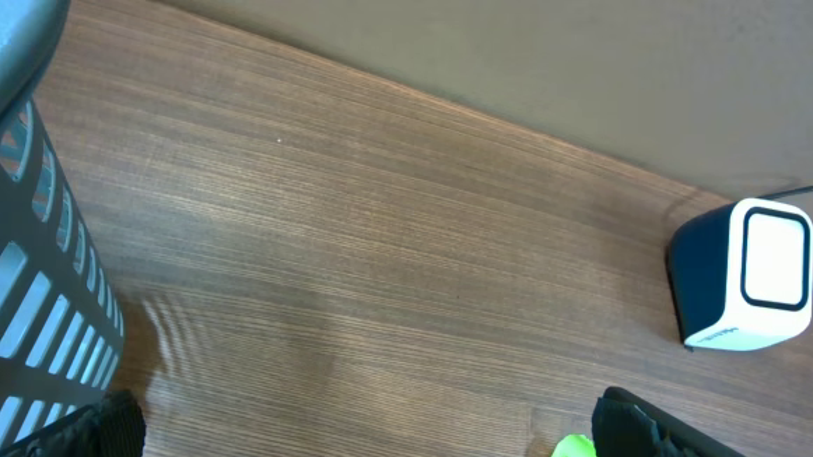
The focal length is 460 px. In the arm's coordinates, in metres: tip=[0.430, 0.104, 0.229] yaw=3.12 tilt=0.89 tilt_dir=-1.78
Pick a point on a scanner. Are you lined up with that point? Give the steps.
Scanner: pixel (749, 273)
Going straight down, the gripper lands at: (291, 439)
Error right in the image ≈ 0.360 m
Error up in the image ≈ 0.130 m
Image right, in the arm's axes = (cos(yaw), sin(yaw)) = (cos(3.12), sin(3.12)) = (-1.000, 0.022)
Image up, in the arm's axes = (-sin(yaw), cos(yaw)) = (-0.022, -1.000)
Move = error right × image right + error up × image up = 0.360 × (-1.000, 0.022) + 0.130 × (-0.022, -1.000) = (-0.363, -0.122) m
Target = tip + move = (0.430, 0.104) + (-0.363, -0.122) = (0.067, -0.018) m
Length of the move = √((-0.363)² + (-0.122)²) = 0.383 m
Lined up (within 0.02 m)? 0.383 ≥ 0.02, so no
